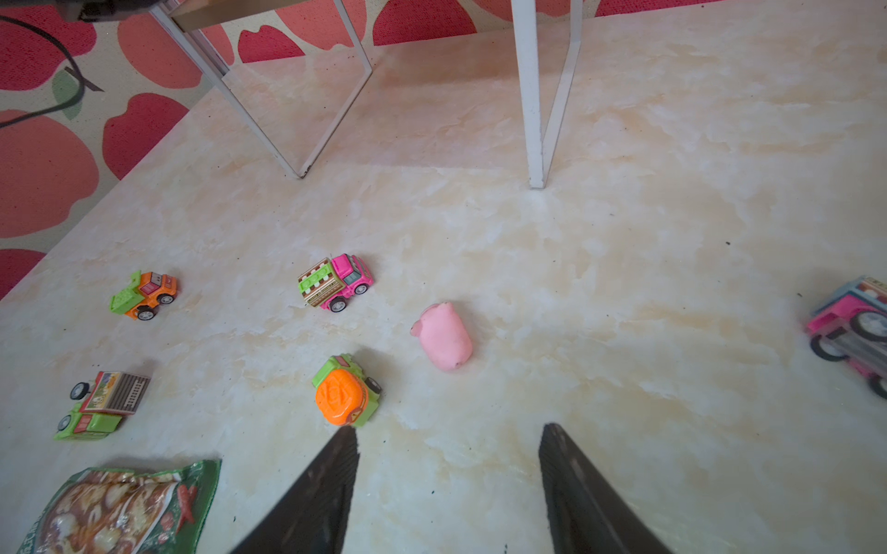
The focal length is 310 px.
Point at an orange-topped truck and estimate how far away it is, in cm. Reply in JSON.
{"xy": [345, 390], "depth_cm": 18.7}
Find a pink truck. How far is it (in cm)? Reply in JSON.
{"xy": [336, 283], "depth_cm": 24.2}
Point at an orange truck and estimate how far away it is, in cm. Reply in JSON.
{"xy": [143, 292], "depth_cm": 31.3}
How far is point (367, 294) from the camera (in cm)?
26.3
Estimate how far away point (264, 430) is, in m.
0.23
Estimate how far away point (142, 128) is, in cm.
59.1
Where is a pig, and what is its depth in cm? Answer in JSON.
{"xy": [444, 336], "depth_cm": 19.8}
